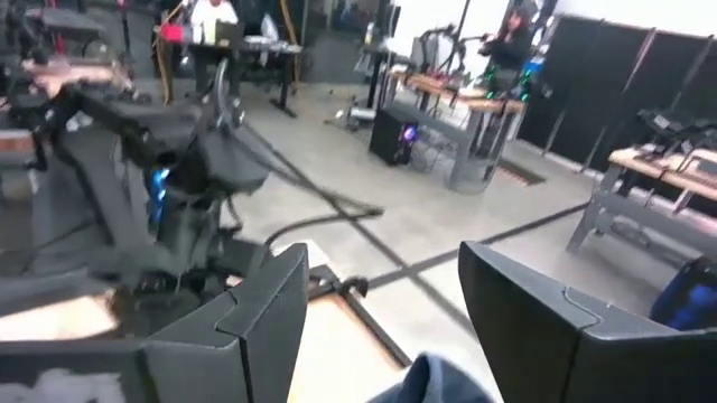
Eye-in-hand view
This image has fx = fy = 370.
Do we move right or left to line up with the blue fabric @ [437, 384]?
right
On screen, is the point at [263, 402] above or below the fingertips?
below
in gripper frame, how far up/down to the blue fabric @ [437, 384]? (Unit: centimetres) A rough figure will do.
down: 29 cm
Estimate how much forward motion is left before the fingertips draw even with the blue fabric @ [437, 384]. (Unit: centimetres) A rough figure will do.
22 cm
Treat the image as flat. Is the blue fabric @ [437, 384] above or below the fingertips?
below
